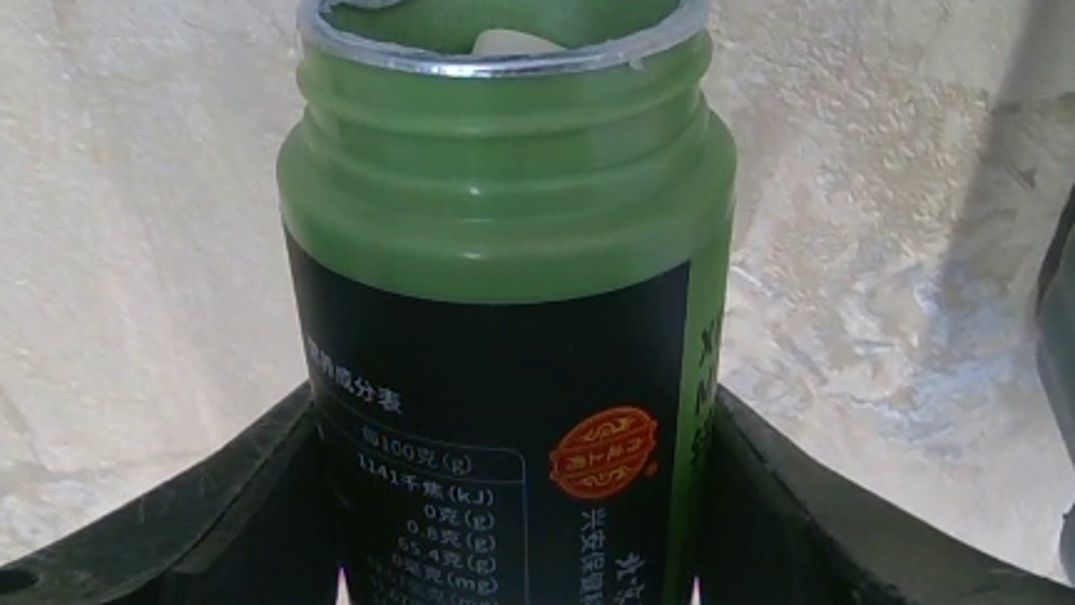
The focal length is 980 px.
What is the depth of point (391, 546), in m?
0.11
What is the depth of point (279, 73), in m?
0.17
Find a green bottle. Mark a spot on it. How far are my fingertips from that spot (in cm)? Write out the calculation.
Where the fingertips would meet: at (520, 395), depth ≈ 14.9 cm
Green bottle: at (506, 225), depth ≈ 8.8 cm
Forward = object depth - fingertip depth = 8.8 - 14.9 = -6.1 cm
Right of the fingertips ≈ -0.1 cm
Down from the fingertips ≈ -2.3 cm
Total distance = sqrt(forward^2 + right^2 + down^2) = sqrt((-6.1)^2 + (-0.1)^2 + (-2.3)^2) = 6.5 cm
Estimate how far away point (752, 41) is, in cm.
17.2
